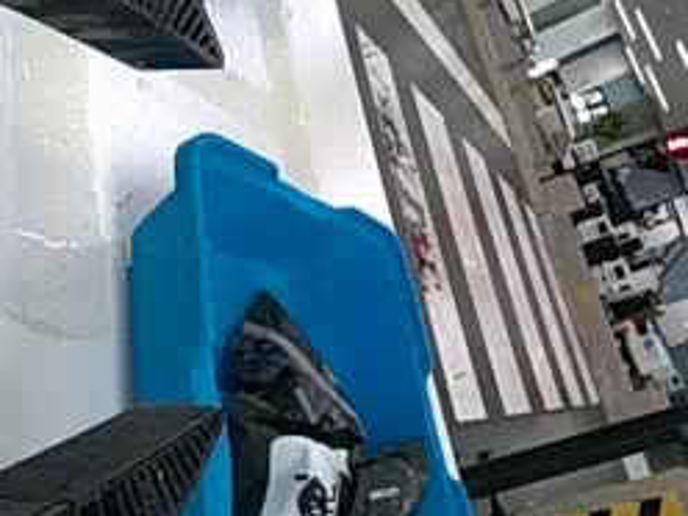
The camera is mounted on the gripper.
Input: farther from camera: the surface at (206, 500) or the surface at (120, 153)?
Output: The surface at (120, 153)
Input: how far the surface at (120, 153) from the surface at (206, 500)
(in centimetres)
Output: 22.0 centimetres
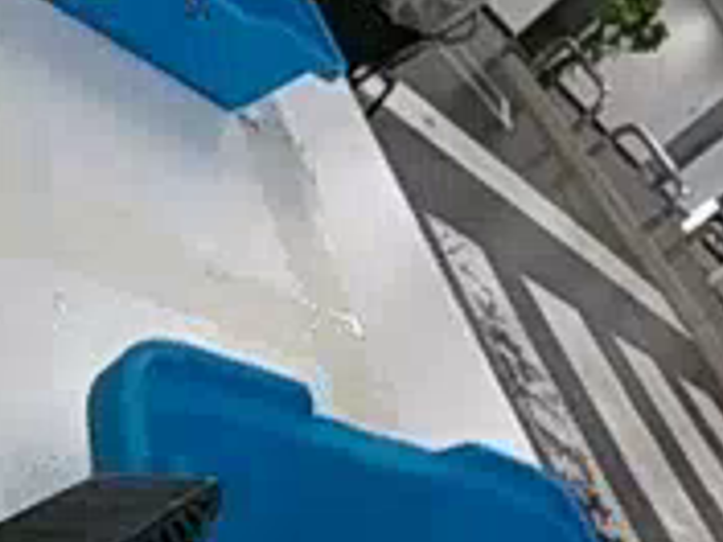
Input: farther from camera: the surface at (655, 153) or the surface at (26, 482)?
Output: The surface at (655, 153)
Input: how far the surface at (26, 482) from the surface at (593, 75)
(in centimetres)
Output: 775.2 centimetres
